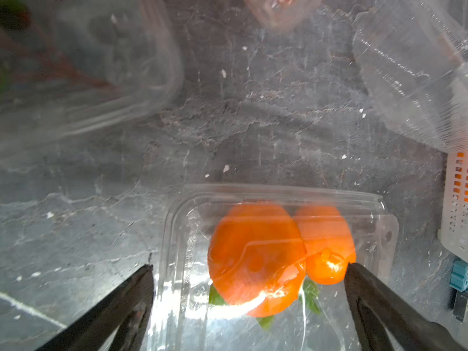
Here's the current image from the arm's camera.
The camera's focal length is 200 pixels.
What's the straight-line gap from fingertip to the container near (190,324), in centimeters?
Approximately 11.2 centimeters.
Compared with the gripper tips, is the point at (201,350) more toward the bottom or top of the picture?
Bottom.
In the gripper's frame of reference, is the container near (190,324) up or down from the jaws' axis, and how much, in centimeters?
Down by 9.6 centimeters.
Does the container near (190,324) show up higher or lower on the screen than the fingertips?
Lower.
